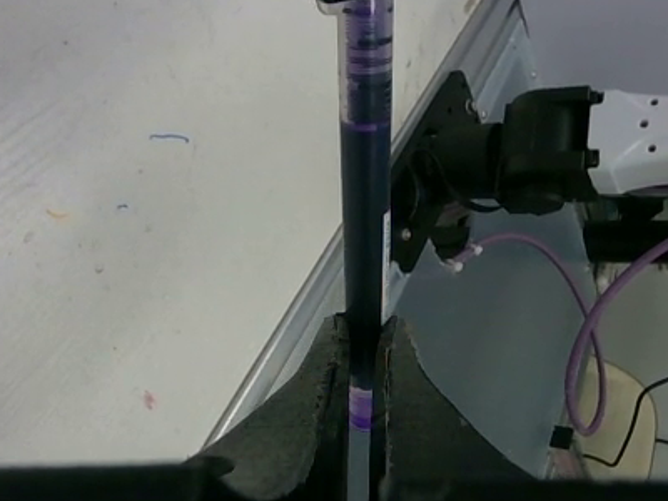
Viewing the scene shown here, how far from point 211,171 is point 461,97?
302 millimetres

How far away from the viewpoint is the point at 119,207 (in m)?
0.321

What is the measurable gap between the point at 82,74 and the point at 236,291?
144 mm

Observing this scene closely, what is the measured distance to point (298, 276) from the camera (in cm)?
42.8

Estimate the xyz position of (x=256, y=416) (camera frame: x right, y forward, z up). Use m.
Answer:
(-0.010, 0.089, -0.022)

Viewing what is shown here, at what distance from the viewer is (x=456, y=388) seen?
0.613m

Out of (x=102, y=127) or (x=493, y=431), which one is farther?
(x=493, y=431)

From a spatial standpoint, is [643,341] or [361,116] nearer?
[361,116]

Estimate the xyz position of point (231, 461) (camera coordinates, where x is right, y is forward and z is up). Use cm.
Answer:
(-1.1, 7.3, -2.2)

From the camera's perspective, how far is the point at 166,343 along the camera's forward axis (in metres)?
0.347

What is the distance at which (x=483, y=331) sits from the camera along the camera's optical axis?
2.159 feet

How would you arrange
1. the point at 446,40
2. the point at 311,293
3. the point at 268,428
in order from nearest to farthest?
the point at 268,428, the point at 311,293, the point at 446,40

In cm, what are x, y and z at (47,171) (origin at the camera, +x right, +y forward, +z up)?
(-12.1, 29.1, 3.4)

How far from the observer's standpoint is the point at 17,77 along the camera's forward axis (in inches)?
11.00

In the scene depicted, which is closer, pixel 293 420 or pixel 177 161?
pixel 293 420

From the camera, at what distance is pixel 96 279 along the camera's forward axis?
12.35 inches

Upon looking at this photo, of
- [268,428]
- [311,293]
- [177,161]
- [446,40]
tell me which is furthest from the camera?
[446,40]

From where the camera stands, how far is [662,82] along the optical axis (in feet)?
2.303

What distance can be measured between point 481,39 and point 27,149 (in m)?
0.484

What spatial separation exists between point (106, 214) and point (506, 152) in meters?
0.284

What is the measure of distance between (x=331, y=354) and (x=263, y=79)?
30.9cm

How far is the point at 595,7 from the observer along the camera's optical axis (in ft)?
2.216

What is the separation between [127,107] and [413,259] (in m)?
0.268
